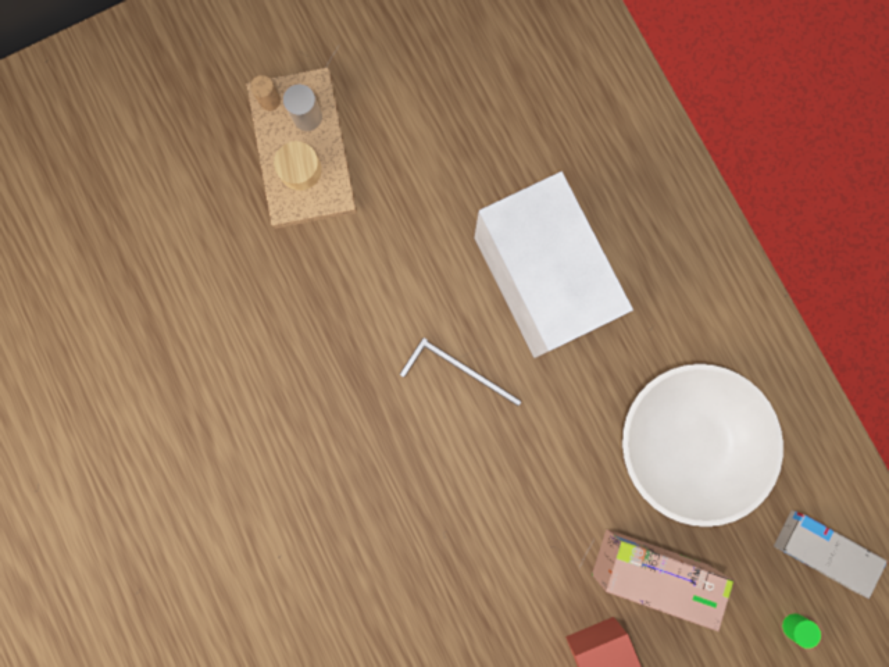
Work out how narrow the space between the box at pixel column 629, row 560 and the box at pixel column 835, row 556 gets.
About 44 millimetres.

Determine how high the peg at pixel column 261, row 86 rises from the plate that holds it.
About 21 millimetres.

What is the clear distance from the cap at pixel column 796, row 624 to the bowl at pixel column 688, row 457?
About 77 millimetres.

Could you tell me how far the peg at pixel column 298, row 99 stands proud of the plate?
About 27 millimetres.

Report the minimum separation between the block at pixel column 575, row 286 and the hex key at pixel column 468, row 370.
About 28 millimetres.

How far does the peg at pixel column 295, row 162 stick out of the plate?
About 14 millimetres.

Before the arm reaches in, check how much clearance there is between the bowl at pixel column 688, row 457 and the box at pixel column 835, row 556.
About 33 millimetres.

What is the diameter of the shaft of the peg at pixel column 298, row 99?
About 20 millimetres.

